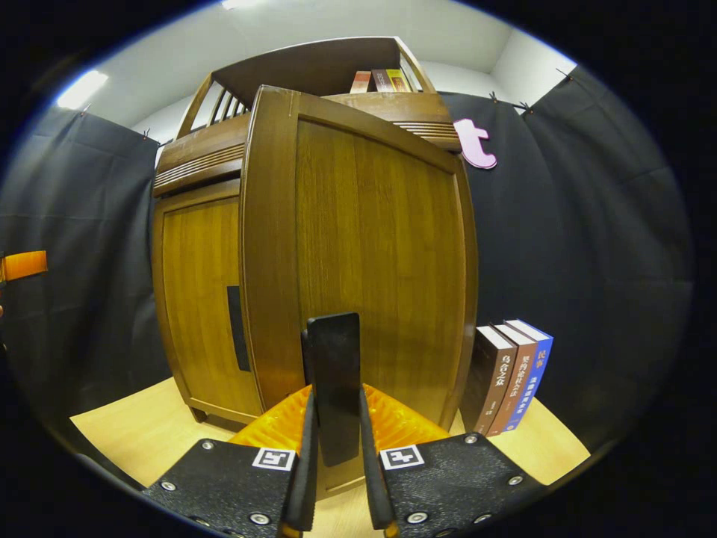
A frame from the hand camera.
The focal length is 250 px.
Is point (196, 214) or is point (272, 194) the farther one from the camera? Format: JSON
Answer: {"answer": "point (196, 214)"}
Depth-wise, point (219, 310) or point (267, 286): which comes first? Format: JSON
Answer: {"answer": "point (267, 286)"}
Depth estimate for point (490, 163), please. Answer in millimetres. Format: JSON
Answer: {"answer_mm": 814}
Say how far point (219, 310) is from point (273, 219). Answer in millimetres. Format: JSON
Answer: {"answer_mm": 305}
